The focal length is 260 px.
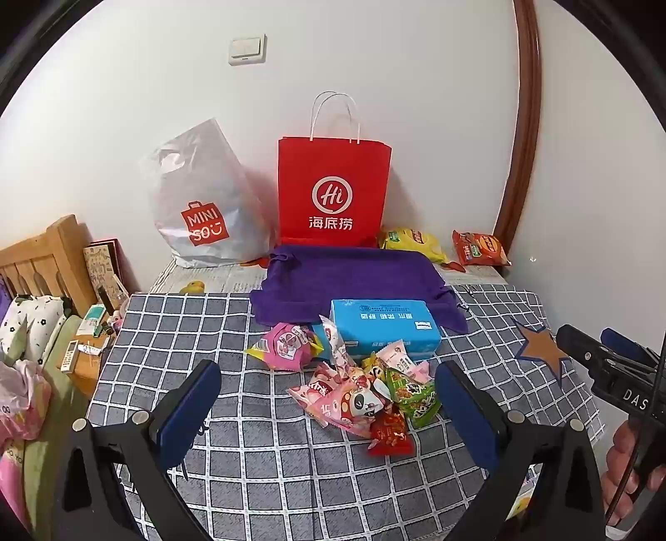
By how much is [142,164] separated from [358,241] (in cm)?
50.5

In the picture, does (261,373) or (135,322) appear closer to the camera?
(261,373)

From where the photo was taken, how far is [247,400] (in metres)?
0.292

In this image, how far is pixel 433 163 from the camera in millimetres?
590

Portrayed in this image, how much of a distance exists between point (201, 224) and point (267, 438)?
0.428m

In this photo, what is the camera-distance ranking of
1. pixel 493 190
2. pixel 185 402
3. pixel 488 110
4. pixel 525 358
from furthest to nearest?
pixel 493 190
pixel 488 110
pixel 525 358
pixel 185 402

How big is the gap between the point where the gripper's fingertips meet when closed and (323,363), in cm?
21.9

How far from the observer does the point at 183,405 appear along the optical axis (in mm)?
70

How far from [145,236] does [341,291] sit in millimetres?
623

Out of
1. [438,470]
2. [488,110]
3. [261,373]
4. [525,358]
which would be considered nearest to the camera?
[438,470]

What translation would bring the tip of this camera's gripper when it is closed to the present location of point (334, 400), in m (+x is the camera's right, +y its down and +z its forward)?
(0.007, 0.090, 0.137)

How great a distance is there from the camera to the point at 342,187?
500 millimetres

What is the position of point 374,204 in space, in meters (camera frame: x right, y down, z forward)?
(0.097, -0.182, 0.521)

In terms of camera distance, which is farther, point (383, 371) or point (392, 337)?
point (392, 337)

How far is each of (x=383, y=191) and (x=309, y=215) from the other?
16.8 centimetres

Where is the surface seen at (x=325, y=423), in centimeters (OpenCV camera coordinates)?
(-0.4, 16.0, 27.7)

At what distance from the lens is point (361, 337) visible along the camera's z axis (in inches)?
12.94

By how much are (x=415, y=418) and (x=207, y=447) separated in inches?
9.92

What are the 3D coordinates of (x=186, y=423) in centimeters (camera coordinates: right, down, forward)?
(-4.9, 4.6, 6.9)

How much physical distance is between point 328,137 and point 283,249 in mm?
295

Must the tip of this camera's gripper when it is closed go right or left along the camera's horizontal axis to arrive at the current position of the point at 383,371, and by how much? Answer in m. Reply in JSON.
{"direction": "right", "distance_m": 0.065}

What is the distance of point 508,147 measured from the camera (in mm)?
553

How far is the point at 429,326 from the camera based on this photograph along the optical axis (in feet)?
1.153

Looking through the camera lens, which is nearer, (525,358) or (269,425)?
(269,425)

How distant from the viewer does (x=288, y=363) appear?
290 mm

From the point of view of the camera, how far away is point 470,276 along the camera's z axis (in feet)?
1.929

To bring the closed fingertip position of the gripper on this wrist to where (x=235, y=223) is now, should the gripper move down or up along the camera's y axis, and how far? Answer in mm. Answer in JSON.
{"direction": "up", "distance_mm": 168}
